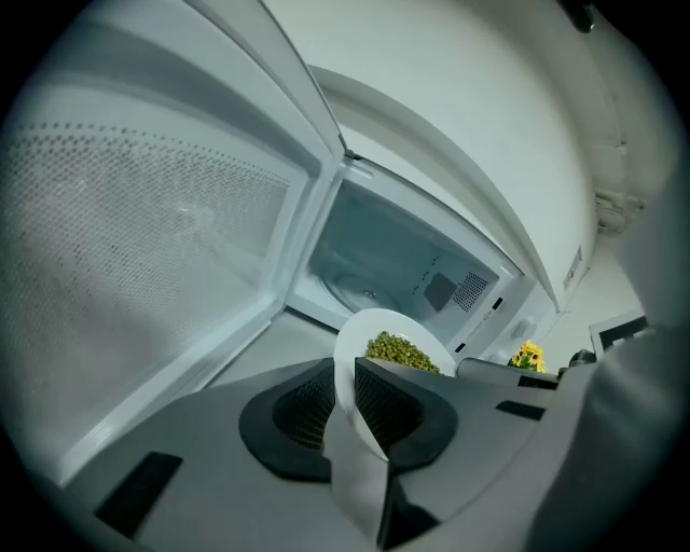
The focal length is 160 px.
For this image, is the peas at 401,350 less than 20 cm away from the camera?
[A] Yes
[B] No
A
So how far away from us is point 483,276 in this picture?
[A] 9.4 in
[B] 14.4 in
A
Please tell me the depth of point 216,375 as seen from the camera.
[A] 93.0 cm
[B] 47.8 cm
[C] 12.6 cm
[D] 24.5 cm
C
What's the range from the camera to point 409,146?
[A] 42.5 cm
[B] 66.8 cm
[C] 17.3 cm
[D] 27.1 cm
B
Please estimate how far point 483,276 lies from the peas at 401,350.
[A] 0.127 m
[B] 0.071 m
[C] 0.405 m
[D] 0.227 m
D
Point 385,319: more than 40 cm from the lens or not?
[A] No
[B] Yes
A
